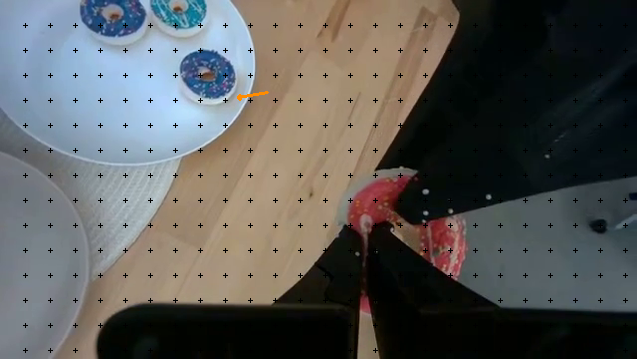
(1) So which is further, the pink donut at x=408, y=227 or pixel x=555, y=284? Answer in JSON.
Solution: {"value": "pixel x=555, y=284"}
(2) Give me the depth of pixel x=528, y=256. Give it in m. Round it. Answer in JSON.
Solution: {"value_m": 1.41}
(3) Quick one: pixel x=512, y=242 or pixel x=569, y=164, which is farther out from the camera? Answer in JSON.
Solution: {"value": "pixel x=512, y=242"}
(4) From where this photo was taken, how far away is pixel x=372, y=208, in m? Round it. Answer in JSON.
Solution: {"value_m": 0.10}
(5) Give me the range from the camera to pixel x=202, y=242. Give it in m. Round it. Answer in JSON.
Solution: {"value_m": 0.27}
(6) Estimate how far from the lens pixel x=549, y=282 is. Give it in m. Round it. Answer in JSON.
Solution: {"value_m": 1.42}
